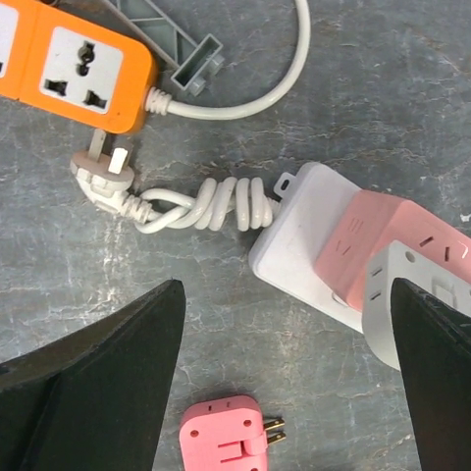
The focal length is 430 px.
If the camera were level and pointing due north, would the white plug at (x=103, y=179) be toward the east or west?
west
To shift a digital zoom from framing the orange power strip at (x=16, y=49) to framing the pink block adapter at (x=397, y=235), which horizontal direction must the view pan in the image, left or right?
right
If this image were shown on a transparent display and viewed from its back, is the pink block adapter at (x=397, y=235) to the left or right of the white plug at (x=103, y=179)?
left
If this photo were printed and then turned round through a full circle, which side would the orange power strip at (x=16, y=49) be on, right or left?
left
If pixel rows were numbered from the bottom of the photo upward, which of the orange power strip at (x=16, y=49) or the pink block adapter at (x=397, y=235) would sit on a higher-numbered row?
the orange power strip
